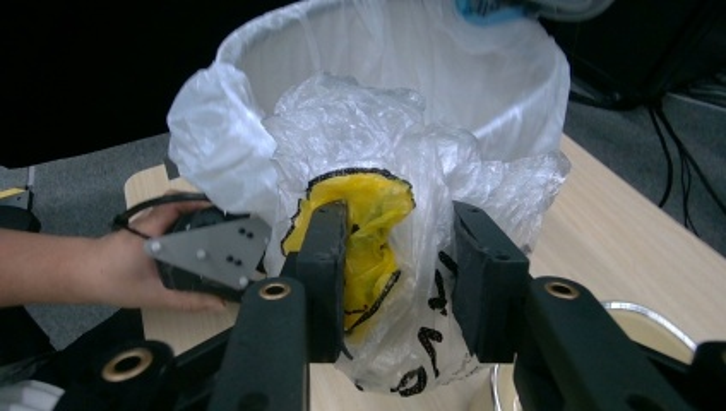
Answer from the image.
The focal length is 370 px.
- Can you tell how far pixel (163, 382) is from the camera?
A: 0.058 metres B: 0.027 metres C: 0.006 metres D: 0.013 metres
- A
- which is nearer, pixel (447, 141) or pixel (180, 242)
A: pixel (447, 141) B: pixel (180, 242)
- A
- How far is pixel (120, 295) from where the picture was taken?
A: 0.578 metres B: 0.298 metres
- B
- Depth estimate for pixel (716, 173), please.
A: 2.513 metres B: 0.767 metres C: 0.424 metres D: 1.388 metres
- D
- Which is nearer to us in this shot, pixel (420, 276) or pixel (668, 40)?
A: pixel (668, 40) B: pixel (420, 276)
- B
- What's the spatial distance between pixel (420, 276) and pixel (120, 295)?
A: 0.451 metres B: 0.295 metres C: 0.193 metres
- B
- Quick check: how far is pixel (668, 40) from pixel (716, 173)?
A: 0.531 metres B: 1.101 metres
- A
